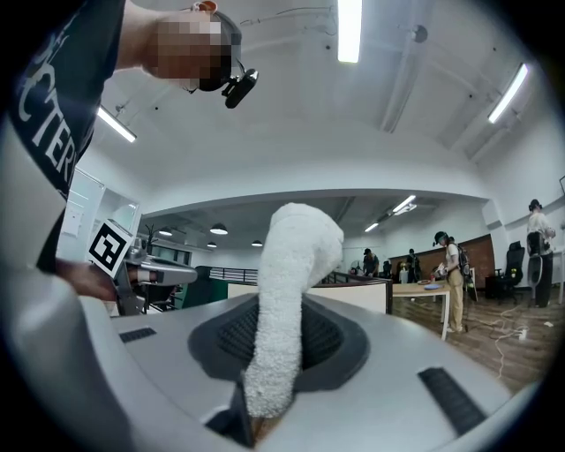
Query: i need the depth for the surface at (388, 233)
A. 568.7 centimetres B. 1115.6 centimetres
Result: A. 568.7 centimetres
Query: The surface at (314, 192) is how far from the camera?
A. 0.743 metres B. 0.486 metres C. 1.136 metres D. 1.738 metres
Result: D. 1.738 metres
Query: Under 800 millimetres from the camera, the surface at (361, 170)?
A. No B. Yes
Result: A. No
